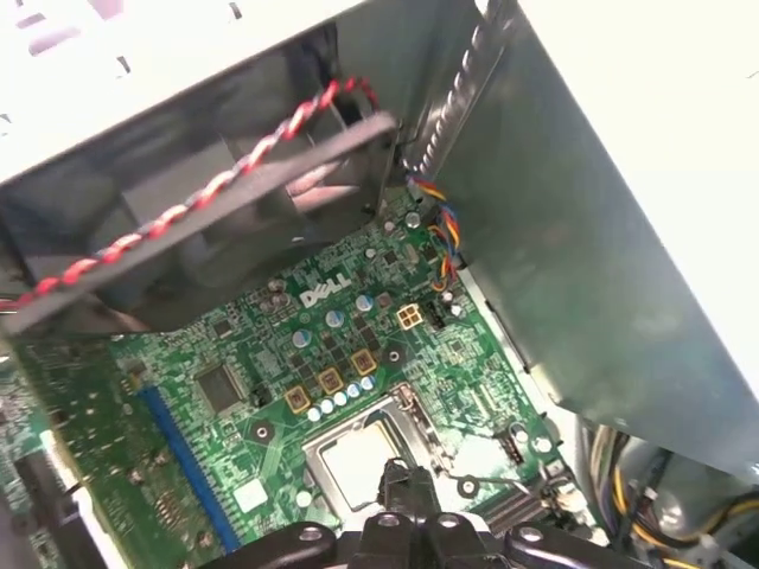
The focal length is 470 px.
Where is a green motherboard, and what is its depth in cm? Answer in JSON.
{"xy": [267, 411], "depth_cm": 23.4}
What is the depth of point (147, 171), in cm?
9.7
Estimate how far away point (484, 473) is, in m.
0.238
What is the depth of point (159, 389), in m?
0.232
